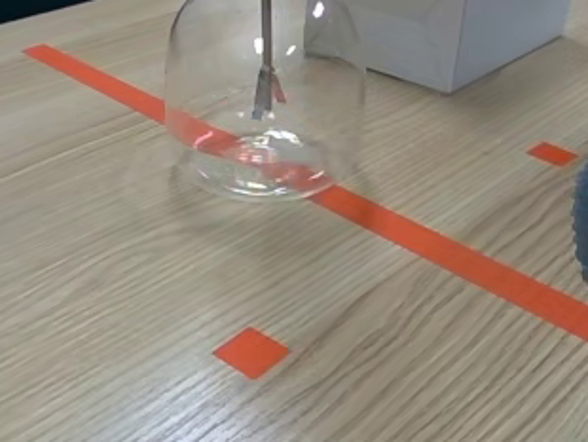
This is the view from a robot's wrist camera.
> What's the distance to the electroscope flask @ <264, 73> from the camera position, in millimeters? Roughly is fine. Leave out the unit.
306
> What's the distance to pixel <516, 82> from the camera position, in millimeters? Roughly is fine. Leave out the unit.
487
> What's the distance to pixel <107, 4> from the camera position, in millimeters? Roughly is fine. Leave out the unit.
602
